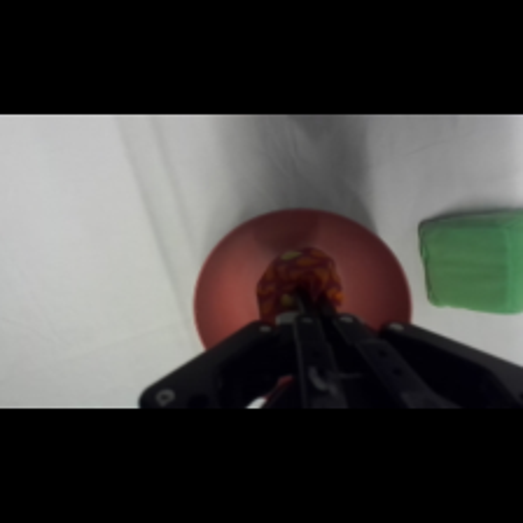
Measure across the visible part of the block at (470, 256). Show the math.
Real span ~ 8.3 cm
Edges: (470, 211), (470, 309)
Span in pixels = 309 - 211 = 98 px
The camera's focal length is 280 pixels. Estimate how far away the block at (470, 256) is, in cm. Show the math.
Distance from the camera = focal length * real span / span in pixels = 280 * 8.3 / 98 = 23.7 cm
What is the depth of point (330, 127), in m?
0.241
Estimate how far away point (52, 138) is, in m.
0.272
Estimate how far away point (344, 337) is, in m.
0.105
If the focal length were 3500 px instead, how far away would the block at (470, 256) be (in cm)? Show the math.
Distance from the camera = focal length * real span / span in pixels = 3500 * 8.3 / 98 = 296.4 cm
